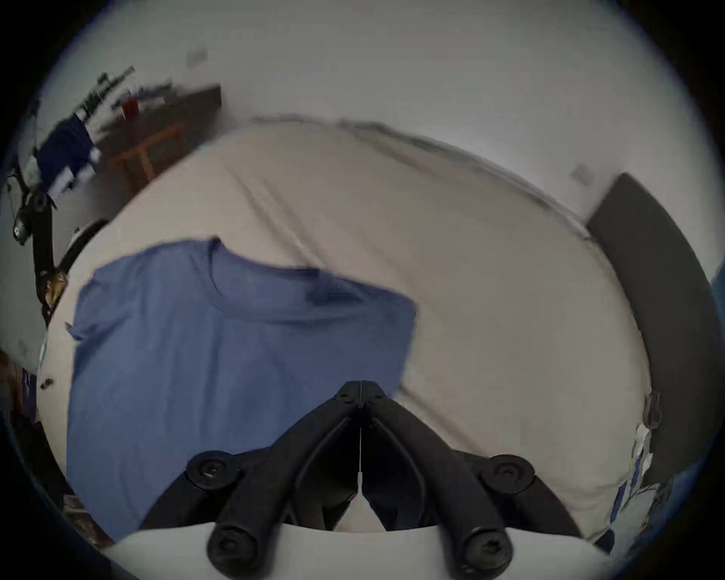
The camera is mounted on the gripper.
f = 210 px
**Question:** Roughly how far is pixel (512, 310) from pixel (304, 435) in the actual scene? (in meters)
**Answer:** They're about 0.360 meters apart.

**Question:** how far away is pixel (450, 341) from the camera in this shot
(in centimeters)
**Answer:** Approximately 25.0 centimeters.

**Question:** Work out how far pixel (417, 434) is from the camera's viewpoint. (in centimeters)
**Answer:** Maybe 6.2 centimeters.

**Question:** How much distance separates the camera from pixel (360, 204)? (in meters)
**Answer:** I'd say 0.383 meters.

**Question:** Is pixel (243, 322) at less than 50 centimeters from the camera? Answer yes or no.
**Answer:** yes

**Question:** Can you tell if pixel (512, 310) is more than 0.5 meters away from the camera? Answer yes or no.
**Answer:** no

